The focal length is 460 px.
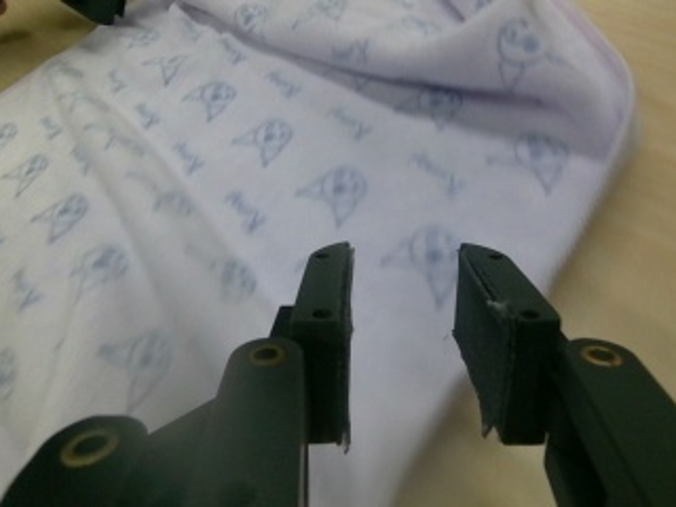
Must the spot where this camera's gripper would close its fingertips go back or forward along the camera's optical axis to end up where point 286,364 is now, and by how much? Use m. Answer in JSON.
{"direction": "back", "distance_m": 0.044}

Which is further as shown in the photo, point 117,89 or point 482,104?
point 117,89

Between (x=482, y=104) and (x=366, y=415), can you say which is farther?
(x=482, y=104)

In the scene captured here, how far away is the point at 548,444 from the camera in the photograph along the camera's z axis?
7.5 centimetres

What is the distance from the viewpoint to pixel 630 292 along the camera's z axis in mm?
139

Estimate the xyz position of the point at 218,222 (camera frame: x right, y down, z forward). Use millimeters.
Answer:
(-53, -14, 209)

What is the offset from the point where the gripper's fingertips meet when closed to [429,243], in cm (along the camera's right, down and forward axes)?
(2.0, -1.0, 6.4)

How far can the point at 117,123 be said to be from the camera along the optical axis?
0.27 m

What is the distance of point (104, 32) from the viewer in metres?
0.34

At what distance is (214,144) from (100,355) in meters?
0.12

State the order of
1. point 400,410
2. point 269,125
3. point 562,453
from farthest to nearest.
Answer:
point 269,125 > point 400,410 > point 562,453

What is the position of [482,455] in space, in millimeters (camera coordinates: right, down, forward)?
(43, 60, 133)

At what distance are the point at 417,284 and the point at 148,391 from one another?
10.3cm

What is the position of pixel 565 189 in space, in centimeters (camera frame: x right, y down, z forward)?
(8.6, -2.4, 16.8)

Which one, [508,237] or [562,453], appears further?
[508,237]

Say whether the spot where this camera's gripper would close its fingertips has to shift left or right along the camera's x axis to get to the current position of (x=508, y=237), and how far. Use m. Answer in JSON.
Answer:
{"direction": "right", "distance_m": 0.047}

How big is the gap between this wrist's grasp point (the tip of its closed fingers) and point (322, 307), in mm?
37

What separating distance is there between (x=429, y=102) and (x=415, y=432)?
0.15 m

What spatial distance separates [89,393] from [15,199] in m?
0.14

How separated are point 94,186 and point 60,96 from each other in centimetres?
10.5

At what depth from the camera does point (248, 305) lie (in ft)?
0.59

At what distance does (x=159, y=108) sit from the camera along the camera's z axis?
0.887 feet

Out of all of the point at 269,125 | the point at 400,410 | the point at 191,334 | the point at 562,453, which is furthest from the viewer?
the point at 269,125

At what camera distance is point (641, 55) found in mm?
190

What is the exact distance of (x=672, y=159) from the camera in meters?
0.16

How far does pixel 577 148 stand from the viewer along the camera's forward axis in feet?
0.57

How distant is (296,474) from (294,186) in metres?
0.17
